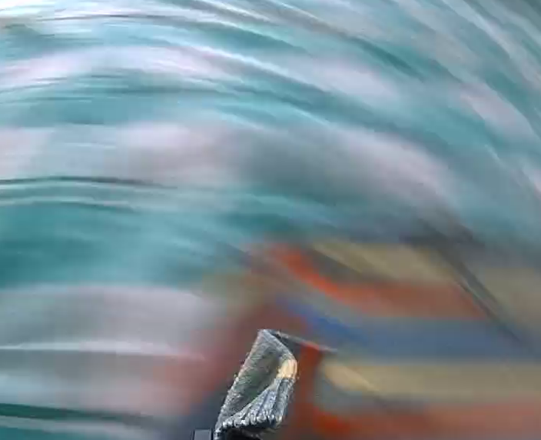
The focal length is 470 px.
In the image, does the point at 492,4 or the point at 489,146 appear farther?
the point at 492,4

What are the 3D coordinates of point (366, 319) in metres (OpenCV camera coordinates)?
(0.051, 0.050, 0.240)

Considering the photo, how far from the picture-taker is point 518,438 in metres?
0.196

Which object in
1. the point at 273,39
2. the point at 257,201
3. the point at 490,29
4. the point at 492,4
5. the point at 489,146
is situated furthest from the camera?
the point at 492,4

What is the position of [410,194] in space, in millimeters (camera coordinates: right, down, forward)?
(98, -21, 325)

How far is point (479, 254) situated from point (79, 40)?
1.506 ft

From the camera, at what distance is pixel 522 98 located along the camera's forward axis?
0.534 metres

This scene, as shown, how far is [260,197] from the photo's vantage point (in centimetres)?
30.2

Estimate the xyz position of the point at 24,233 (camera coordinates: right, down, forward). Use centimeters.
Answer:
(-14.6, 0.3, 25.9)

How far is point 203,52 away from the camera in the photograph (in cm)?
47.0

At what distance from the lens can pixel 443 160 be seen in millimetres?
369

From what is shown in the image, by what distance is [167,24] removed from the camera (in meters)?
0.533

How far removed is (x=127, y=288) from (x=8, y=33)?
18.67 inches

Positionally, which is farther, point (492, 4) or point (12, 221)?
point (492, 4)

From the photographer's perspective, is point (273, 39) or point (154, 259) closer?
point (154, 259)

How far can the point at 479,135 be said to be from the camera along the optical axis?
421 millimetres

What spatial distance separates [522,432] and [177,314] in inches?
7.35

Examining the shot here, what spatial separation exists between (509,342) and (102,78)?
0.389 meters

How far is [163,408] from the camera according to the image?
0.191 meters

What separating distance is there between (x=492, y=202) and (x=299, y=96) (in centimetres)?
18.5

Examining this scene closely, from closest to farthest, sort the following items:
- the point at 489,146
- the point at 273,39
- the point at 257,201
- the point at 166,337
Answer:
the point at 166,337, the point at 257,201, the point at 489,146, the point at 273,39

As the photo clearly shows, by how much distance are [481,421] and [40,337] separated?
0.223m

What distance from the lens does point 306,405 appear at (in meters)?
0.200
